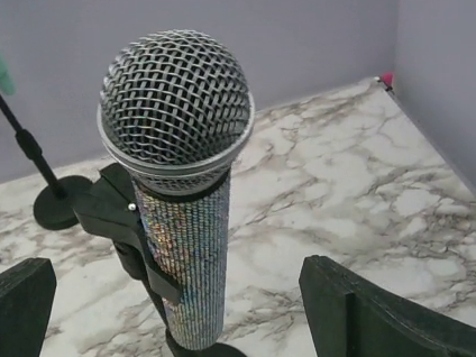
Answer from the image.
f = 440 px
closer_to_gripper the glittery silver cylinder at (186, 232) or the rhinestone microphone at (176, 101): The glittery silver cylinder
